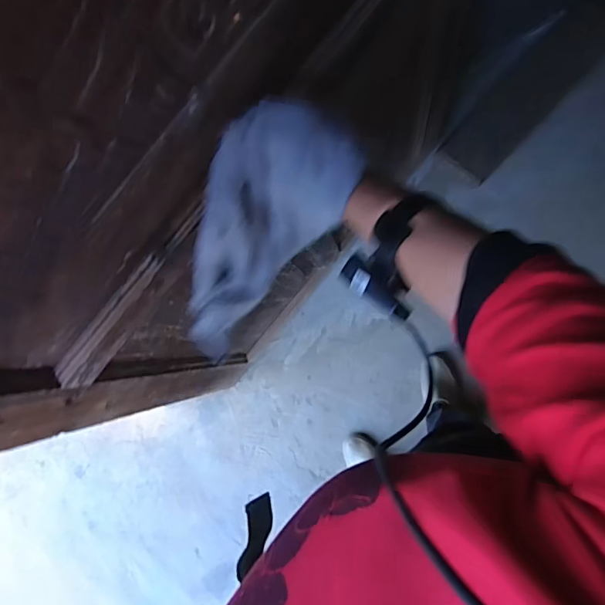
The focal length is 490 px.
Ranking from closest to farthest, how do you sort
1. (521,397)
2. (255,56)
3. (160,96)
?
(521,397), (160,96), (255,56)

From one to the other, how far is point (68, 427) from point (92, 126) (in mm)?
398

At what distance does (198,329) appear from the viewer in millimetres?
564

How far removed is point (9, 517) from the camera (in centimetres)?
129.5

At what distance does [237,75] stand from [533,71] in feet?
3.328

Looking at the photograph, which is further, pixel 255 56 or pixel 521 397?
pixel 255 56

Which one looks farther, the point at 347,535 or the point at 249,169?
the point at 249,169

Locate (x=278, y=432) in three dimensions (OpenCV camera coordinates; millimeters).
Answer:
(-59, 327, 1233)

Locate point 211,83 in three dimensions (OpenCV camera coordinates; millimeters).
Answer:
(-72, -173, 388)

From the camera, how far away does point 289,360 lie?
1.239 m

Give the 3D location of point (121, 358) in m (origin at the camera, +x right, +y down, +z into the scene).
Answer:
(-0.225, 0.069, 0.608)

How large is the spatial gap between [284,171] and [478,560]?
35.5cm

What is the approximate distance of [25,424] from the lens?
49.9 cm

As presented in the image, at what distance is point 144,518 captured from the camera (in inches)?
50.00

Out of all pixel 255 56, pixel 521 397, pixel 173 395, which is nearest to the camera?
pixel 521 397

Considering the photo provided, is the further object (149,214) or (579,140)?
(579,140)

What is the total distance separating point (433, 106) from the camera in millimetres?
938

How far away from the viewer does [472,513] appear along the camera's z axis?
0.200 m

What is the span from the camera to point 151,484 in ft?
4.142

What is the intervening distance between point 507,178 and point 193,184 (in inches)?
38.20

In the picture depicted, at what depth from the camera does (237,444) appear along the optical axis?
49.32 inches

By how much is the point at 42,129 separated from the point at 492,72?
1.153m

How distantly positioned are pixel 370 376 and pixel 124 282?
823 mm
